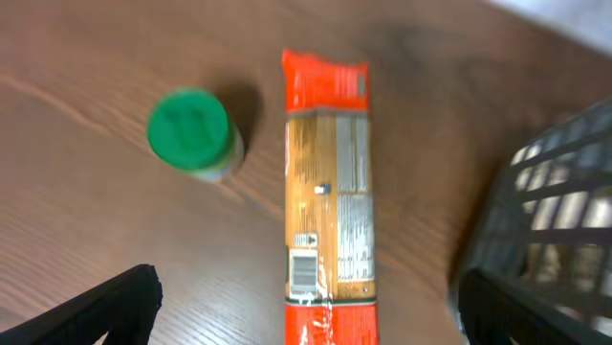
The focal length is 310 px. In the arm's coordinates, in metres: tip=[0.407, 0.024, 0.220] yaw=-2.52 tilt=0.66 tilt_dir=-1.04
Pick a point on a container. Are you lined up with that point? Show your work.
Container: pixel (194, 137)
Where the gripper would land if lowered vertically: (292, 251)
Offset right in the picture ≈ -0.082 m
Offset up in the picture ≈ 0.090 m
Picture right, in the arm's axes = (cos(yaw), sin(yaw)) = (cos(-2.52), sin(-2.52)) = (-0.813, -0.582)
Picture up, in the arm's axes = (-sin(yaw), cos(yaw)) = (0.582, -0.813)
Move = offset right × picture right + offset up × picture up = -0.082 × (-0.813, -0.582) + 0.090 × (0.582, -0.813) = (0.119, -0.025) m
Target = tip + move = (0.407, 0.024) + (0.119, -0.025) = (0.526, -0.001) m
Distance to move = √(0.119² + (-0.025)²) = 0.122 m
Lined up (within 0.02 m)? 0.122 ≥ 0.02, so no
